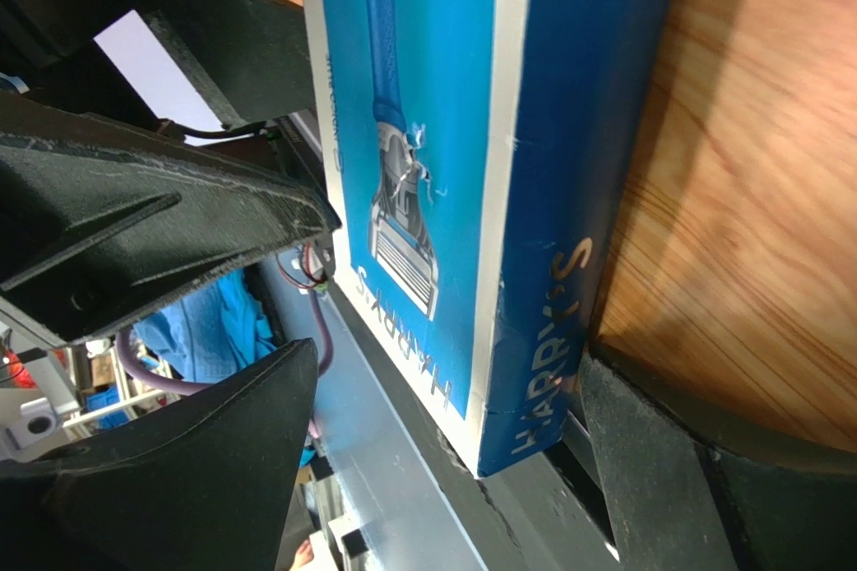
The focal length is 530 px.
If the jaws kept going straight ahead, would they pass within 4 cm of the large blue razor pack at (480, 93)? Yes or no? No.
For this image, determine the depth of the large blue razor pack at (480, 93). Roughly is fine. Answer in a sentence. The large blue razor pack at (480, 93) sits about 10 cm away.
